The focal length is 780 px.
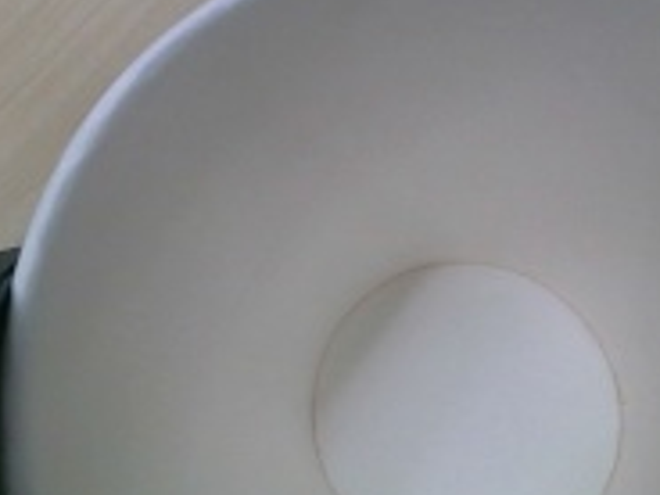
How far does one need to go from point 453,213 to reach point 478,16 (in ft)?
0.119

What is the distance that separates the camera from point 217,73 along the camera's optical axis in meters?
0.084

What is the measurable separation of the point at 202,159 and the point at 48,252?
20 mm

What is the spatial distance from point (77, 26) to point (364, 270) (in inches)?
4.93

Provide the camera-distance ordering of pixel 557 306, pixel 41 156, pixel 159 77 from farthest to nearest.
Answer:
pixel 41 156
pixel 557 306
pixel 159 77

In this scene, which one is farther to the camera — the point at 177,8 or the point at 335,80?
the point at 177,8

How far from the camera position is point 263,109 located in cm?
9.0

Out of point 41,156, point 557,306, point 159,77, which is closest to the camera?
point 159,77

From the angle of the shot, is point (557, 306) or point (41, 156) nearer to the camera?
point (557, 306)

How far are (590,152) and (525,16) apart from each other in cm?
2.0

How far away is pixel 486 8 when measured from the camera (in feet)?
0.273

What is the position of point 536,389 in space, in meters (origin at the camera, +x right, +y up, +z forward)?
(0.032, -0.022, 0.121)

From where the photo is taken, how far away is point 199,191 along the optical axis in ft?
0.298

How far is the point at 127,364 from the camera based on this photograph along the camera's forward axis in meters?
0.089

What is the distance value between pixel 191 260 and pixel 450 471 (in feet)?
0.181

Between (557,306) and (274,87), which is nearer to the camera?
(274,87)

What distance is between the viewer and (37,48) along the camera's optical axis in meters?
0.205

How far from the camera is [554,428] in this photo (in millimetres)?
118

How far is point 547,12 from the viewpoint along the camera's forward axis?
8.2 cm

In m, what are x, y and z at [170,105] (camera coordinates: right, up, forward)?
(-0.017, 0.015, 0.083)

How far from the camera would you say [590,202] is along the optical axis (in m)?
0.100

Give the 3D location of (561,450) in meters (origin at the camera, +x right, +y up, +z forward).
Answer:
(0.034, -0.030, 0.116)
